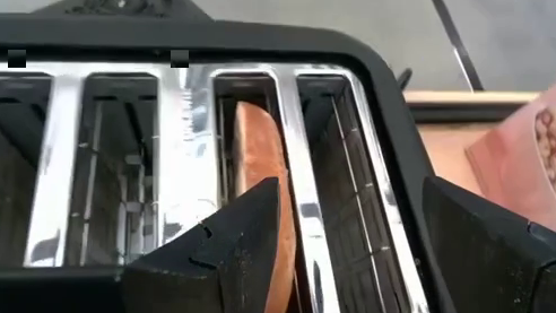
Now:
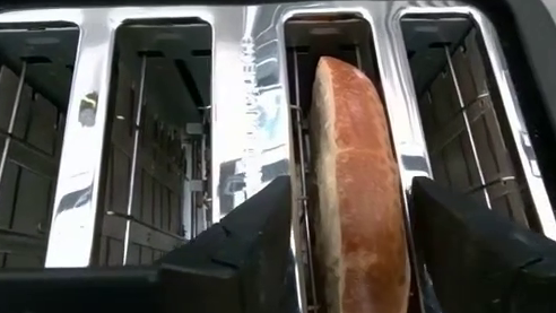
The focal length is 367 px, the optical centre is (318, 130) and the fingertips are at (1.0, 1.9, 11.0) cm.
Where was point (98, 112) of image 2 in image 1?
[69, 141]
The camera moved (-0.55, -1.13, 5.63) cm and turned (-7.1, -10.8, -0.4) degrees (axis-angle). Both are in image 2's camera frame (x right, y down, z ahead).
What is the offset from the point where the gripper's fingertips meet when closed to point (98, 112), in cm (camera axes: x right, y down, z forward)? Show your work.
Same point in image 1: (69, 141)
Lens distortion: small
Without the rotation = (69, 141) rotated by (7.1, 10.8, 0.4) degrees = (159, 95)
Shift in x = 159 - 98 = 61 px
Pixels from centre = 159 - 318 = -159 px
Depth = (focal length * move right - pixels from centre * move ahead) / shift = (367 * (-0.55) - (-159) * 5.63) / 61 = (-201.85 - (-895.17)) / 61 = 693.32 / 61 = 11.4 cm
Right of the camera = (x - centre x) * depth / focal length = (98 - 318) * 11.4 / 367 = -6.8 cm
Down from the camera = (y - centre y) * depth / focal length = (112 - 130) * 11.4 / 367 = -0.6 cm
From the fingertips = (right, down, depth) - fingertips = (-6.8, -0.6, 11.4) - (1.0, 1.9, 11.0) = (-7.8, -2.5, 0.4) cm
Would closing now pinch that exact spot? no
